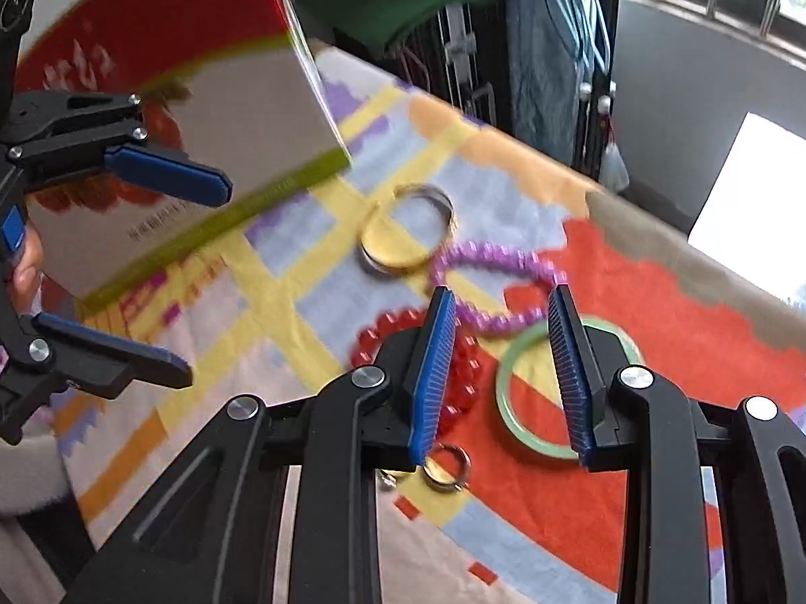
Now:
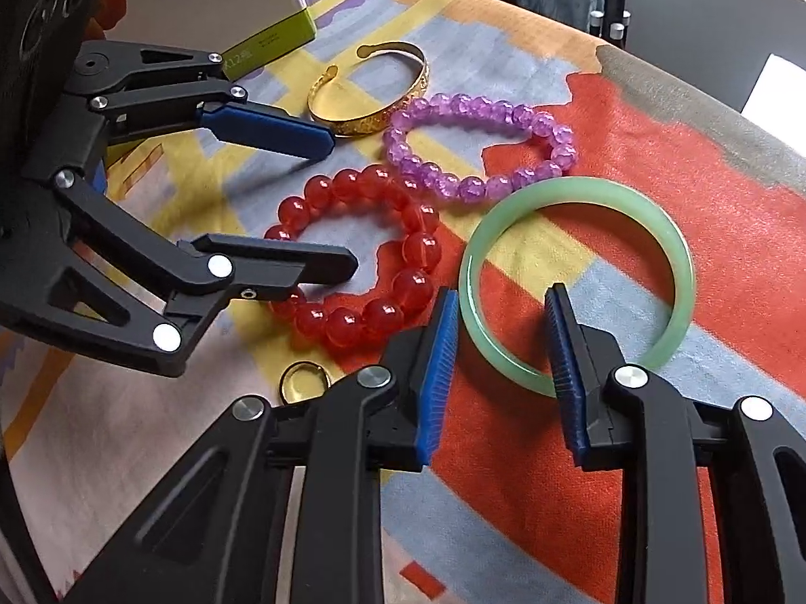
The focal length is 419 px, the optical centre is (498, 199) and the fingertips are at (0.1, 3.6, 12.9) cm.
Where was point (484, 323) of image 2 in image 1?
[514, 415]
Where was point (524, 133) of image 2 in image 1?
[532, 275]
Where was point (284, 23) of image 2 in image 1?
[324, 155]
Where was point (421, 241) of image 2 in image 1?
[469, 363]
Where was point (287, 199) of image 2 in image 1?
[363, 330]
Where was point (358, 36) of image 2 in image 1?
[391, 169]
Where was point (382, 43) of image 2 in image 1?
[414, 183]
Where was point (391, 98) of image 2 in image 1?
[430, 242]
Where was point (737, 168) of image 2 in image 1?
[688, 294]
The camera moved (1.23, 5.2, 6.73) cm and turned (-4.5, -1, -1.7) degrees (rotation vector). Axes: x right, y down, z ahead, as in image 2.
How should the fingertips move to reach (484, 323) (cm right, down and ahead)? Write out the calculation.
Match in image 1: (514, 415)
Lens distortion: too large to triangulate
Depth by eye ≈ 12.5 cm
Right of the camera = (x − centre x) × depth / focal length = (484 − 498) × 12.5 / 419 = -0.4 cm
Down from the camera = (y − centre y) × depth / focal length = (323 − 199) × 12.5 / 419 = 3.7 cm
Offset = (right, down, depth) − fingertips = (-0.4, 3.7, 12.5) − (0.1, 3.6, 12.9) = (-0.5, 0.1, -0.4) cm
Would the fingertips close on that exact spot? yes
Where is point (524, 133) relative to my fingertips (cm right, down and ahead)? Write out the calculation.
Match in image 1: (532, 275)
Lens distortion: small
Without the rotation = (532, 275) rotated by (4.5, 1, 1.7) degrees = (537, 243)
Disparity in y = 243 − 133 = 110 px
Pixels from centre = 243 − 199 = 44 px
Depth = (focal length × move down − pixels from centre × move ahead) / disparity = (419 × 5.2 − 44 × 6.73) / 110 = (2178.8 − 296.12) / 110 = 1882.68 / 110 = 17.1 cm
Right of the camera = (x − centre x) × depth / focal length = (524 − 498) × 17.1 / 419 = 1.1 cm
Down from the camera = (y − centre y) × depth / focal length = (133 − 199) × 17.1 / 419 = -2.7 cm
Offset = (right, down, depth) − fingertips = (1.1, -2.7, 17.1) − (0.1, 3.6, 12.9) = (1.0, -6.3, 4.2) cm
Would the fingertips close on that exact spot? no
